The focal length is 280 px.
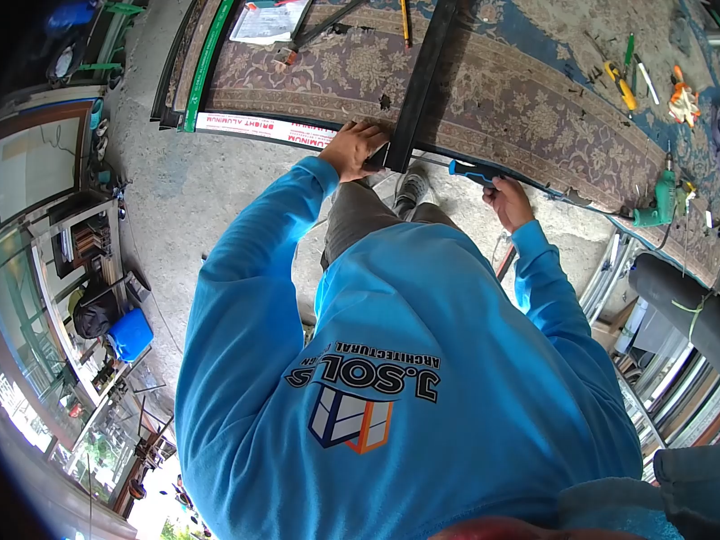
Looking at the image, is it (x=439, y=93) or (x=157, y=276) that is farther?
(x=157, y=276)

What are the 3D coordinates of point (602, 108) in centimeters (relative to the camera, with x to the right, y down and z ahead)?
(50.3, -35.3, 34.1)

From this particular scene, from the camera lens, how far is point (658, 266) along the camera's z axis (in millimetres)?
869

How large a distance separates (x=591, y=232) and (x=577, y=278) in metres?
0.312

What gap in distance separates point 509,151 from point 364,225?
32.0cm

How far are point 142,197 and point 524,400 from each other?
206.7cm

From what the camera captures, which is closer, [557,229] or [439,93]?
[439,93]

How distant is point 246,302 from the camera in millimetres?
262

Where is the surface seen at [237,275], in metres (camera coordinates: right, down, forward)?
(-0.135, 0.006, 0.285)

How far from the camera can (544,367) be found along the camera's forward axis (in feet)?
0.648

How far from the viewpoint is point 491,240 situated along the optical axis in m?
1.257

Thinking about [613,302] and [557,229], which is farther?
[613,302]

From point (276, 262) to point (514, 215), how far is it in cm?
39.2

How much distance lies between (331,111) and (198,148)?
121.7cm

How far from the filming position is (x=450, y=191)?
46.95 inches

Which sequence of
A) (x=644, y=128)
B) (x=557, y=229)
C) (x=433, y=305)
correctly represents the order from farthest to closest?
(x=557, y=229), (x=644, y=128), (x=433, y=305)

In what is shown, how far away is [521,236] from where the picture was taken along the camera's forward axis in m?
0.424

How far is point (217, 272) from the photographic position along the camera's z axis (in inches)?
10.63

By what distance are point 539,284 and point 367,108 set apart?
43.0 centimetres

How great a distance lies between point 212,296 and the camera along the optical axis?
238mm

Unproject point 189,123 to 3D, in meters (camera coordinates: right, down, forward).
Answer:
(-0.385, -0.310, 0.460)

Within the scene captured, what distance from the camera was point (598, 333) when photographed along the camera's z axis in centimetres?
140.2

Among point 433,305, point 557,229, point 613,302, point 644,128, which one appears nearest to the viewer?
point 433,305
